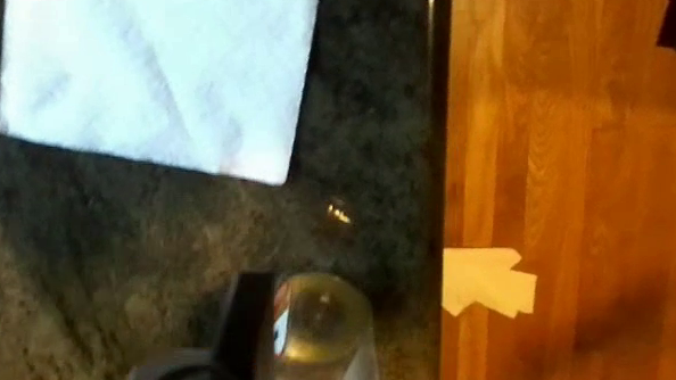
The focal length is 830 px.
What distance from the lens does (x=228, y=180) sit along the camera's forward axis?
44.2 centimetres

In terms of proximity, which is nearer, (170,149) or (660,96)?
(170,149)

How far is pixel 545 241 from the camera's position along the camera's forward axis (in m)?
1.485

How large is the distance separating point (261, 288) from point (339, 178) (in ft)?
0.961

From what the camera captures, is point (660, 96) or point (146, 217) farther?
point (660, 96)

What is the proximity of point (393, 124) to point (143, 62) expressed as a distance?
5.14 inches

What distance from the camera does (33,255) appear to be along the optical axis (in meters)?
0.456

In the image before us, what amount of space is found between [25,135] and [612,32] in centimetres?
117.1

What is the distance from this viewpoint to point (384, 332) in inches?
18.32

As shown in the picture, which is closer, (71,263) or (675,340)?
(71,263)

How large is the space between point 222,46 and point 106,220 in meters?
0.115

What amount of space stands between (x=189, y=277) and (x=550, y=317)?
1.175 meters

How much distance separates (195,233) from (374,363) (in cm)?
12.0

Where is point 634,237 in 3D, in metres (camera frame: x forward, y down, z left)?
(1.486, 0.084, -0.527)

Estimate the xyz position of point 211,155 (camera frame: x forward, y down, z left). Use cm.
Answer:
(43.7, -1.8, 6.6)

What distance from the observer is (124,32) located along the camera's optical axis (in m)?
0.420

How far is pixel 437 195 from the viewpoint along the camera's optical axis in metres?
0.447

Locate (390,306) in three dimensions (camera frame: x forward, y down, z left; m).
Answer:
(0.461, 0.065, -0.029)

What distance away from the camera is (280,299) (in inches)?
17.58

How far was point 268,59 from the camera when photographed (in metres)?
0.423

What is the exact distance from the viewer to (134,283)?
1.510 feet
